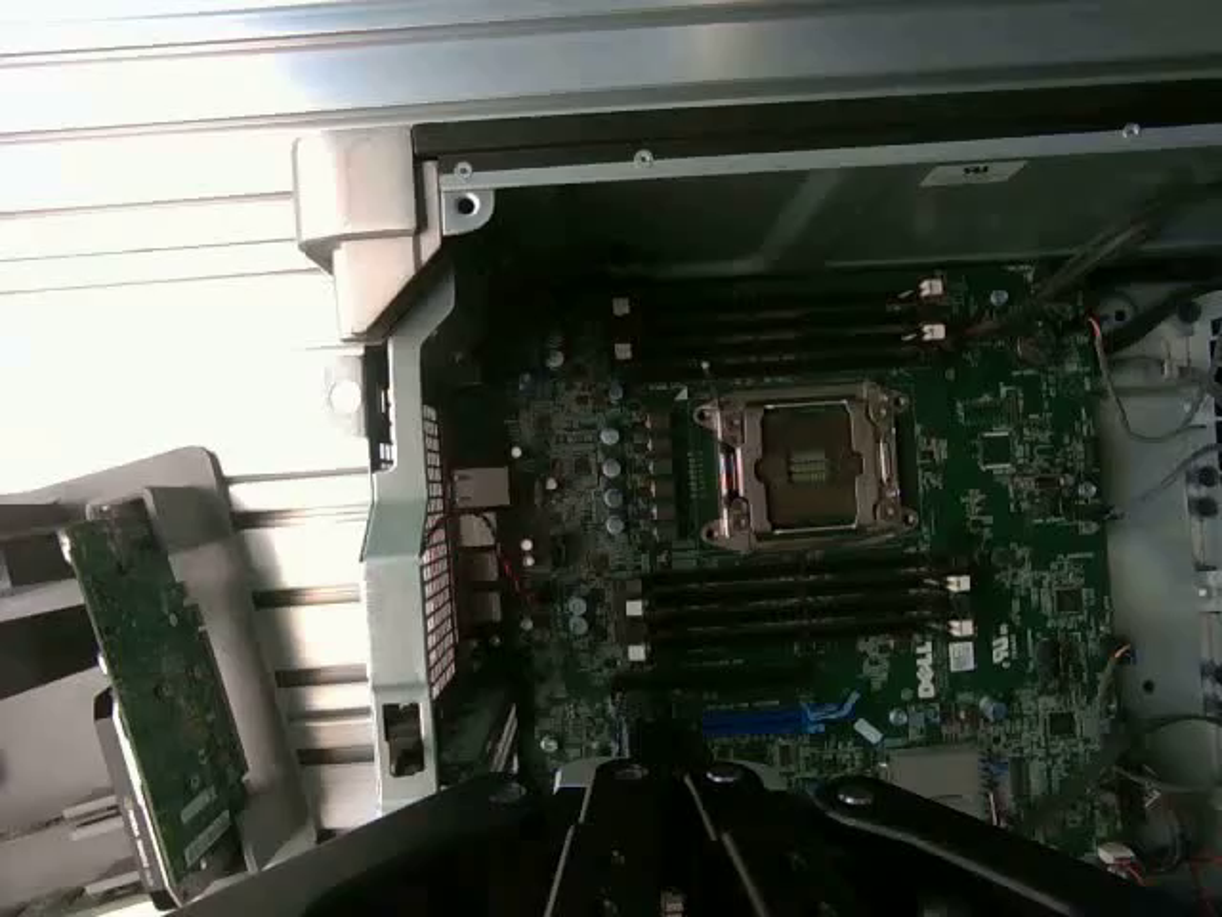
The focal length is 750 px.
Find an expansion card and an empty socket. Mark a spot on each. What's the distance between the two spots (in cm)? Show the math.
Expansion card: pixel (163, 707), depth ≈ 30.6 cm
Empty socket: pixel (802, 459), depth ≈ 35.1 cm
Offset in the image plane ≈ 29.2 cm
Depth offset = 35.1 − 30.6 = 4.5 cm
Distance = √(offset in the image plane² + depth offset²) = √(29.2² + 4.5²) = 29.5 cm
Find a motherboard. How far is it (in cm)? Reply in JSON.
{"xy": [993, 459], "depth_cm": 35.5}
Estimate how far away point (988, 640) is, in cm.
35.3
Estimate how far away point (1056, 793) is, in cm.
35.2
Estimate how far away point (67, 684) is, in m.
0.359
